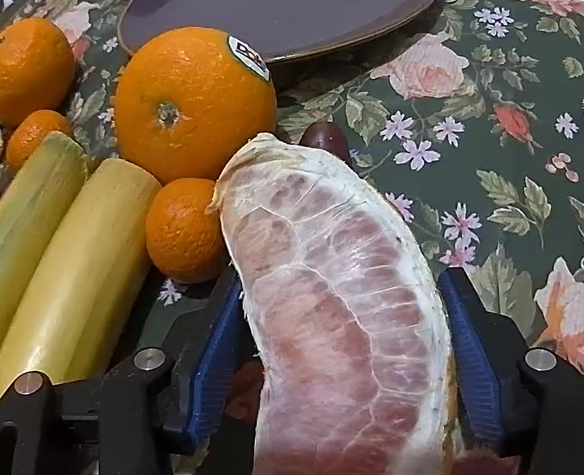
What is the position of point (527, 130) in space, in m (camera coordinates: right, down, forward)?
(0.094, -0.041, 0.148)

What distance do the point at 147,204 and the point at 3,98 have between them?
0.137 metres

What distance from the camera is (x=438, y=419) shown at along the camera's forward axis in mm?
87

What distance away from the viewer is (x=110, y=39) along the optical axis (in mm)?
239

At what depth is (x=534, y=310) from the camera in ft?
0.376

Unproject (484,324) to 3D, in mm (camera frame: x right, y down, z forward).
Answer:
(42, 21, 88)

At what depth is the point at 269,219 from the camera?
115mm

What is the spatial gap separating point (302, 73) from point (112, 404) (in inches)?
6.39

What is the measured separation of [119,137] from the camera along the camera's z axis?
0.479ft

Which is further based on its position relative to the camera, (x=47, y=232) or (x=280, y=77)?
(x=280, y=77)

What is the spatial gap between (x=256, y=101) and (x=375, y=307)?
7.8cm

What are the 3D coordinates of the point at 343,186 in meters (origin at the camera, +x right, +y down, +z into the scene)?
(0.014, -0.014, 0.115)

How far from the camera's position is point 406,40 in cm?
18.3

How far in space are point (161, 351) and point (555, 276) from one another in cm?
11.7

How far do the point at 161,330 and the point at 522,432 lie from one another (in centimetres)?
10.7

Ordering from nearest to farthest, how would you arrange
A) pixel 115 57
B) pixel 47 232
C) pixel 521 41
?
1. pixel 47 232
2. pixel 521 41
3. pixel 115 57

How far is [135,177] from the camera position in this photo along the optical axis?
13.7 cm

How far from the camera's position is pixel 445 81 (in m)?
0.165

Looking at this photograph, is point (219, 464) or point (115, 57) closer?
point (219, 464)

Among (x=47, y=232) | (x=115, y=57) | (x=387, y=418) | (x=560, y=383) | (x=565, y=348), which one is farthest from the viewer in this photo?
(x=115, y=57)

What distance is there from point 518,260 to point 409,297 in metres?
0.050

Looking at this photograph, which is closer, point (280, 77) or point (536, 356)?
point (536, 356)

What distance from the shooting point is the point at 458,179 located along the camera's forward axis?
0.460ft
